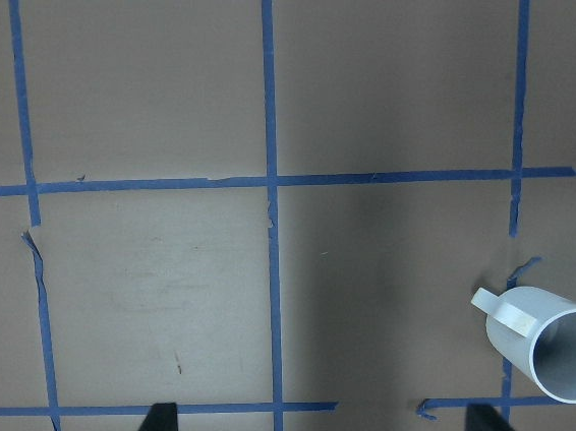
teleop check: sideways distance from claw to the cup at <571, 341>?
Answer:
That's 10.5 inches right.
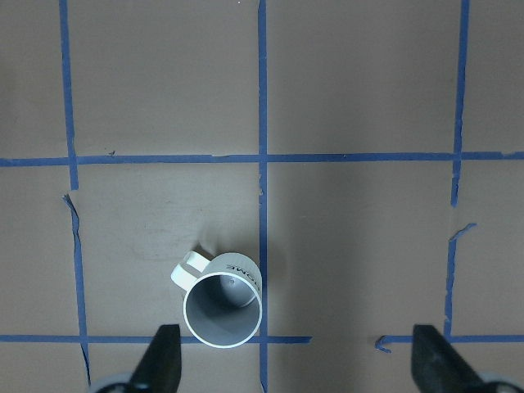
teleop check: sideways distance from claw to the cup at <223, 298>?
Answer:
That's 2.6 inches left.
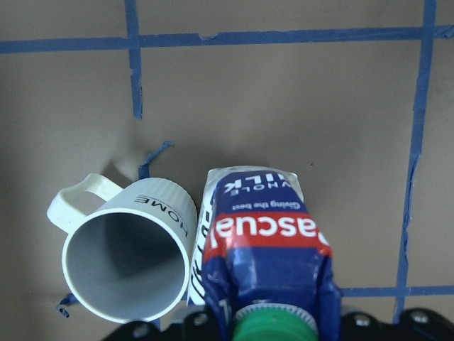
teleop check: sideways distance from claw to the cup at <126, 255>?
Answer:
That's 3.9 inches left.
